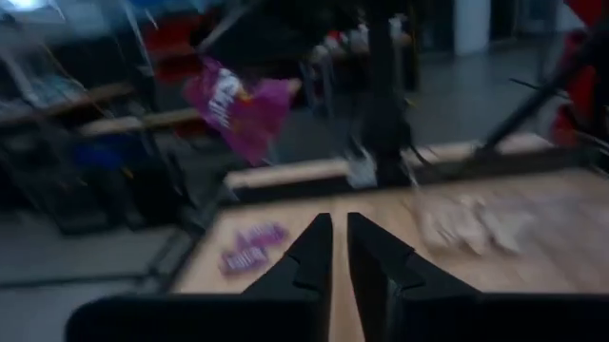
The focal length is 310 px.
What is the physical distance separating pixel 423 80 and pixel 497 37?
128.9 centimetres

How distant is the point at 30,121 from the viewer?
8.560ft

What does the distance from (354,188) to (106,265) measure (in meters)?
2.049

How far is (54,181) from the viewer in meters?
2.274

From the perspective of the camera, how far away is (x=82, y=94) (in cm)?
295.3

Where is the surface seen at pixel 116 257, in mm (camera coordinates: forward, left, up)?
(2058, 1280, -566)

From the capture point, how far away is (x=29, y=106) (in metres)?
2.653

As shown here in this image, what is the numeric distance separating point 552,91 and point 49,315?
2.327 metres

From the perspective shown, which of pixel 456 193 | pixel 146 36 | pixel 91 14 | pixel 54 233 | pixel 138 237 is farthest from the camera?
pixel 91 14

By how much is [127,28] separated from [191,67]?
888 millimetres

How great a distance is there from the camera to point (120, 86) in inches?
128.86

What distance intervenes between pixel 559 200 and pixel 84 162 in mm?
3134

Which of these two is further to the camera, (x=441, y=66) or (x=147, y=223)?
(x=441, y=66)

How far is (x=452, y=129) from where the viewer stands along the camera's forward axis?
281.2cm

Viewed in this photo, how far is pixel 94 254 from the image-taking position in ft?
7.035

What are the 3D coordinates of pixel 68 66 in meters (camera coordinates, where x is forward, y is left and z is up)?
(3.542, 2.773, 1.257)

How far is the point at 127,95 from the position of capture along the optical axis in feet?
10.259

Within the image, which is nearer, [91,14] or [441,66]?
[91,14]

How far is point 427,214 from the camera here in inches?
19.63

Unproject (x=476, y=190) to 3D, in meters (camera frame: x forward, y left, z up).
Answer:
(0.554, -0.306, -0.030)

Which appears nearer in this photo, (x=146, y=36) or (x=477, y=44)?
(x=146, y=36)

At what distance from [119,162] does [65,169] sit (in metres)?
0.489

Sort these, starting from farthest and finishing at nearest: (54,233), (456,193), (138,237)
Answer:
(54,233) → (138,237) → (456,193)
